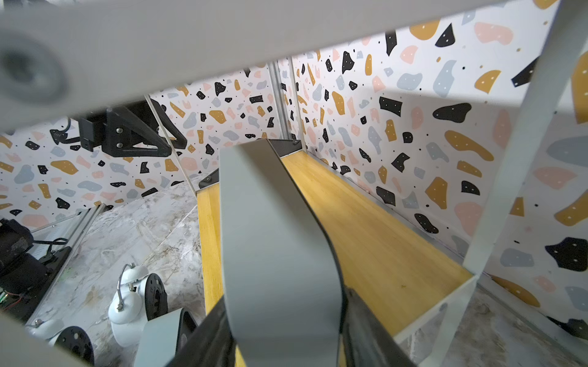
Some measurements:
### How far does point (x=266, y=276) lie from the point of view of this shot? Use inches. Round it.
Roughly 3 in.

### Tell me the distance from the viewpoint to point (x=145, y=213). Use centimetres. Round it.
Roughly 63 cm.

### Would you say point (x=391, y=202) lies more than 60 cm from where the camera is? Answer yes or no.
No.

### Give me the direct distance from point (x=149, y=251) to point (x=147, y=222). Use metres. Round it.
Roughly 0.14 m.

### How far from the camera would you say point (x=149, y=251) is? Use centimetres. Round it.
Roughly 49 cm.

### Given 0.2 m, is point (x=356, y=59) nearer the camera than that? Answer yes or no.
No.

